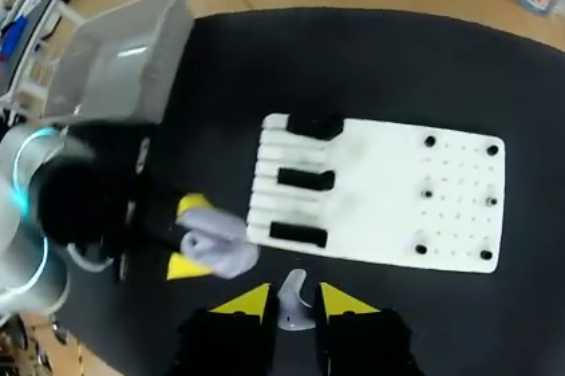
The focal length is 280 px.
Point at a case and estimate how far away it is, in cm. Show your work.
Position in the image: (218, 244)
Opposite edges: (179, 217), (255, 264)
Apparent span = √((255 - 179)² + (264 - 217)²) = 89 px
Actual span ≈ 5.9 cm
Depth = focal length × actual span / apparent span = 280 × 5.9 / 89 = 18.6 cm
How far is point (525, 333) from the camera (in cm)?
23.7
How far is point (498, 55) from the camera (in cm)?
29.3
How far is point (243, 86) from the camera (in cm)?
36.8
